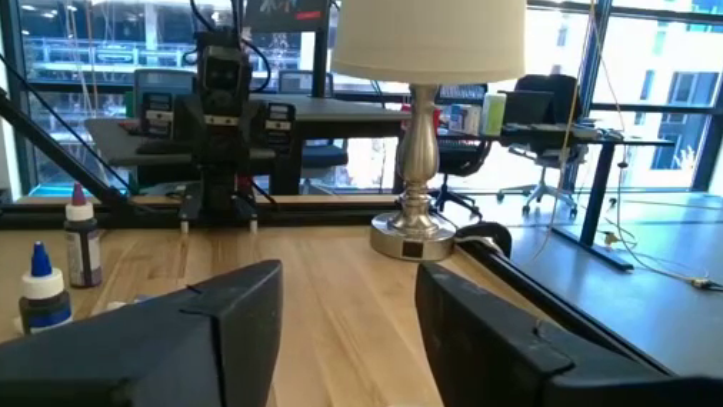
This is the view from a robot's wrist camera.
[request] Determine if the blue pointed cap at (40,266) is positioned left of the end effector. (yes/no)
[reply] yes
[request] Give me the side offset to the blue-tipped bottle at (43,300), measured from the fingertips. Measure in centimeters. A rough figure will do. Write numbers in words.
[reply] twenty-one centimetres to the left
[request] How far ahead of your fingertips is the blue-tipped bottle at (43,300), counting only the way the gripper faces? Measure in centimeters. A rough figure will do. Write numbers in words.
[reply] nineteen centimetres
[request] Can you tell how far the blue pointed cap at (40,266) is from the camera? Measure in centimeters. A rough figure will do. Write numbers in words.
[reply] thirty-four centimetres
